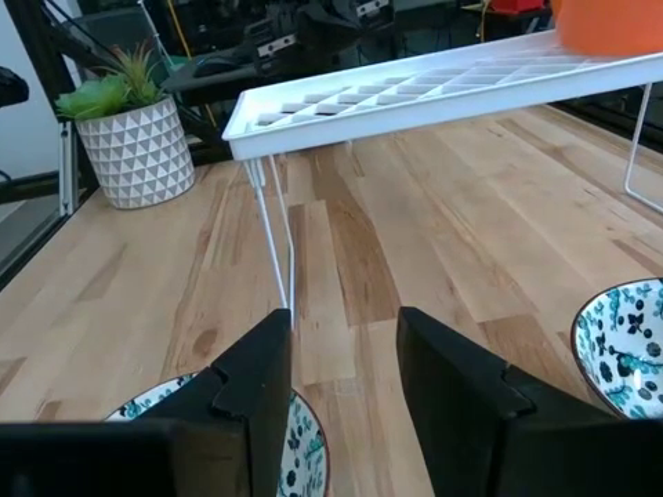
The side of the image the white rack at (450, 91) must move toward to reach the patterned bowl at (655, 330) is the right.
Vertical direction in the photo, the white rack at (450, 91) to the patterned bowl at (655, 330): down.
